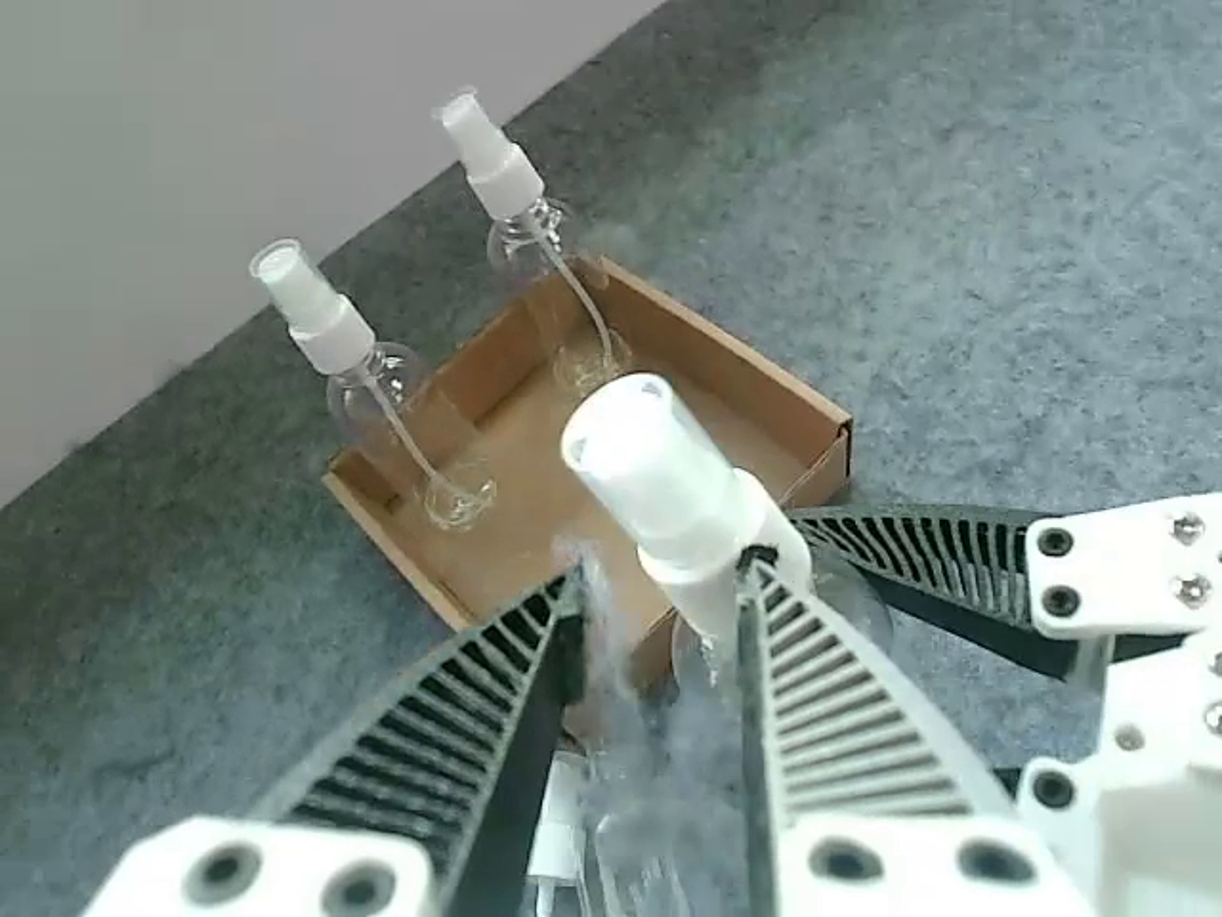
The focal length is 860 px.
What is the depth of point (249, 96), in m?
0.418
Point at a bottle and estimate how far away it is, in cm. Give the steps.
Location: (388, 405)
Edges: (334, 418), (407, 348)
Span in the image = √((407 − 334)² + (418 − 348)²) = 101 px
Actual span ≈ 3.7 cm
Distance from the camera = focal length × actual span / span in the image = 860 × 3.7 / 101 = 31.5 cm
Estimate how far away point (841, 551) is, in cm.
16.9
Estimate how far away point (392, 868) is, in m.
0.075
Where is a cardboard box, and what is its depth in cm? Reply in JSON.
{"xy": [774, 425], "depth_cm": 34.7}
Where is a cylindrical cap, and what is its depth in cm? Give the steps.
Location: (503, 176)
Edges: (466, 169), (509, 141)
Span in the image = √((509 − 466)² + (169 − 141)²) = 51 px
Actual span ≈ 1.8 cm
Distance from the camera = focal length × actual span / span in the image = 860 × 1.8 / 51 = 30.4 cm
